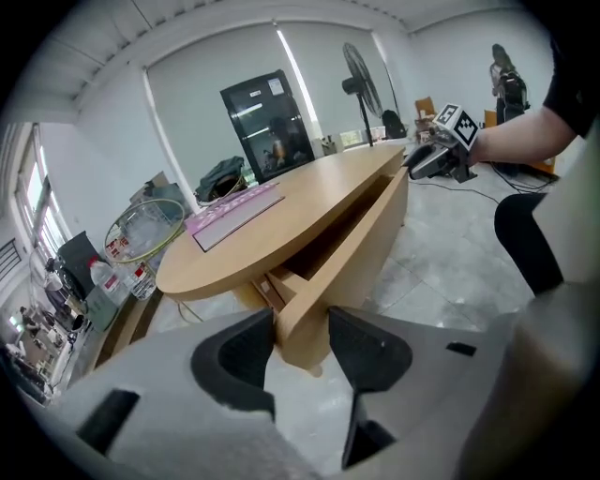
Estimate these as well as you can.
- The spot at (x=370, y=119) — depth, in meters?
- Looks like 1.671 meters.
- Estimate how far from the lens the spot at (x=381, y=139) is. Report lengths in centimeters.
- 185.4 centimeters.
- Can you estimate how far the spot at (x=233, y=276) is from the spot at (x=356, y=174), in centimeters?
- It comes to 25.7 centimeters.
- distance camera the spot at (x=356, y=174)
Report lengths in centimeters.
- It's 24.0 centimeters away.
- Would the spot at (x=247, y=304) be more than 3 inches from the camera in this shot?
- yep
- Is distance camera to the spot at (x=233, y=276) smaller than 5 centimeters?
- nope
